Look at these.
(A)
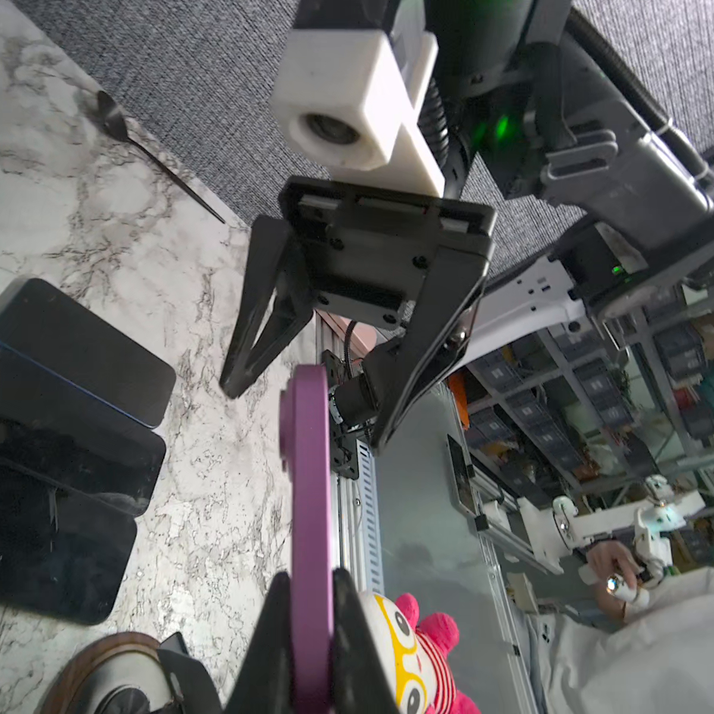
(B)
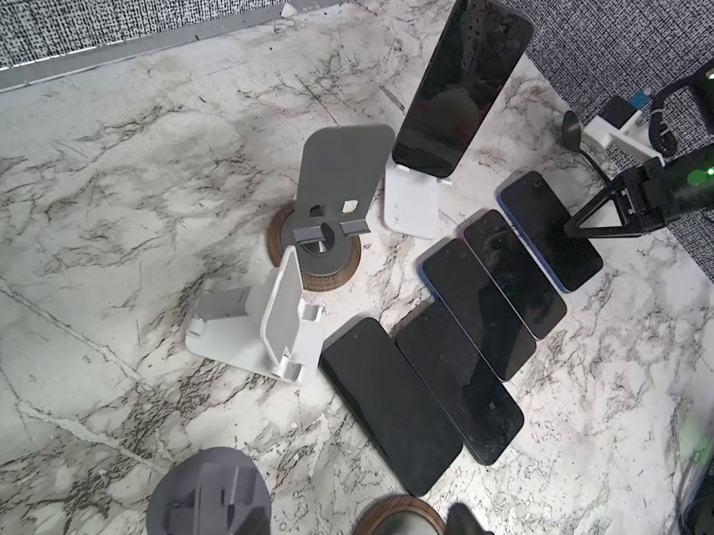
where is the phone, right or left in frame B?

right

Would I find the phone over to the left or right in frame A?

left

